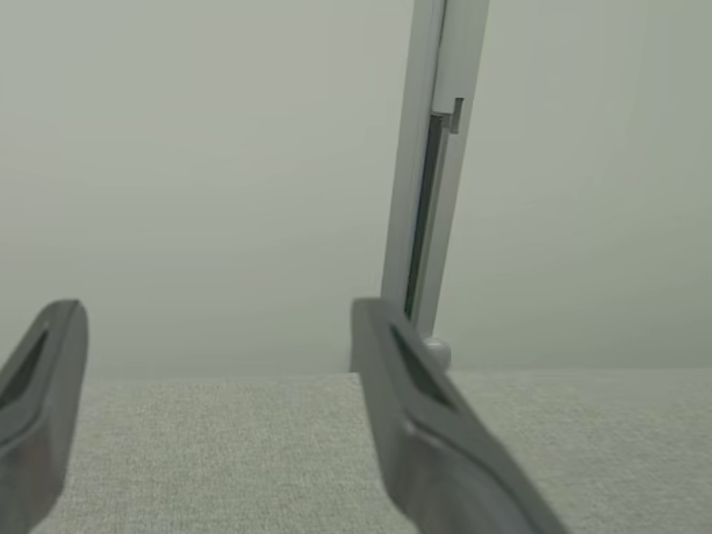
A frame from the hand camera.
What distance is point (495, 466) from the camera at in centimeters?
7.6

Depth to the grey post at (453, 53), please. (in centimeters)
67.1

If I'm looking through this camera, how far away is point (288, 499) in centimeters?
31.4

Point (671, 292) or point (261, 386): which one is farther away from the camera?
point (671, 292)

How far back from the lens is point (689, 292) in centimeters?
81.8

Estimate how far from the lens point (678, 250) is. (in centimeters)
79.4

